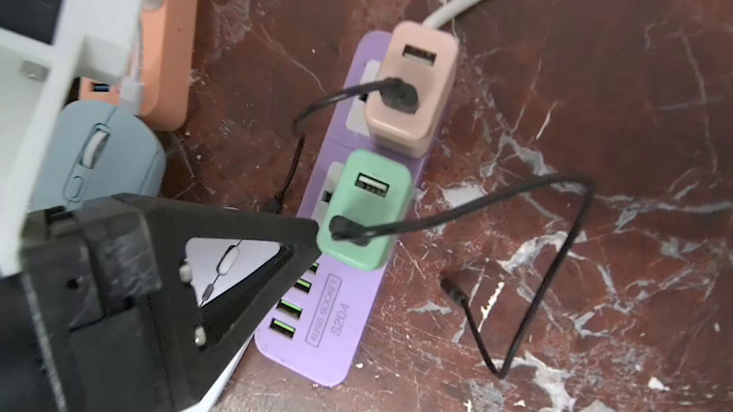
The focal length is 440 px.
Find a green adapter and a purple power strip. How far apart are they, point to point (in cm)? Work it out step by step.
Green adapter: pixel (370, 199), depth ~ 16.5 cm
Purple power strip: pixel (339, 300), depth ~ 20.9 cm
Offset across the image ~ 4.6 cm
Depth offset = 20.9 - 16.5 = 4.4 cm
Total distance = sqrt(offset across the image**2 + depth offset**2) = sqrt(4.6**2 + 4.4**2) = 6.4 cm
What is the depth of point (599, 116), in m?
0.22
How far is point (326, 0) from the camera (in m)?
0.26
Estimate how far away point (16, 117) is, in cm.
12.9
